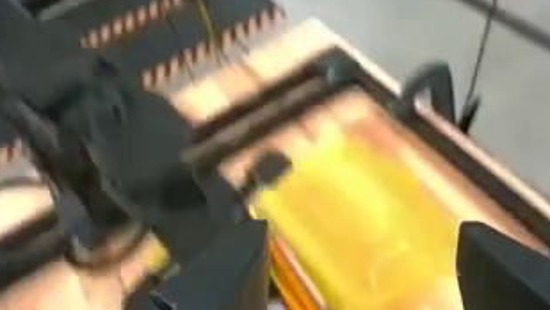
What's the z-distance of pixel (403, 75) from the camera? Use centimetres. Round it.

Around 210 centimetres.

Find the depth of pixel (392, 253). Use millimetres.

612 millimetres.

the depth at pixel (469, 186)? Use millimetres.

Somewhere near 647 millimetres.

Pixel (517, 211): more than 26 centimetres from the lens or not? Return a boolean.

True

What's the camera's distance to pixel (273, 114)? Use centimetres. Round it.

Maybe 79 centimetres.

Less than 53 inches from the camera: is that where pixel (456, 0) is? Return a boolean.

False

